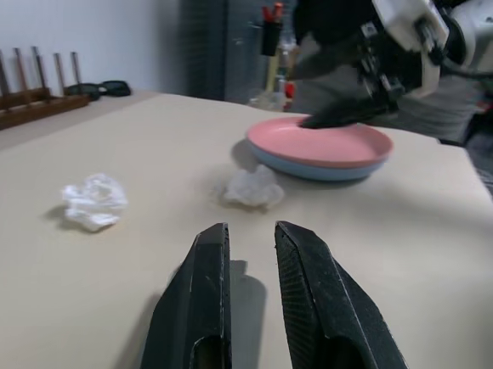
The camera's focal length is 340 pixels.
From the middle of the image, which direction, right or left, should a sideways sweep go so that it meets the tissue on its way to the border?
left

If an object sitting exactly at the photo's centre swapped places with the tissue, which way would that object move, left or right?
left

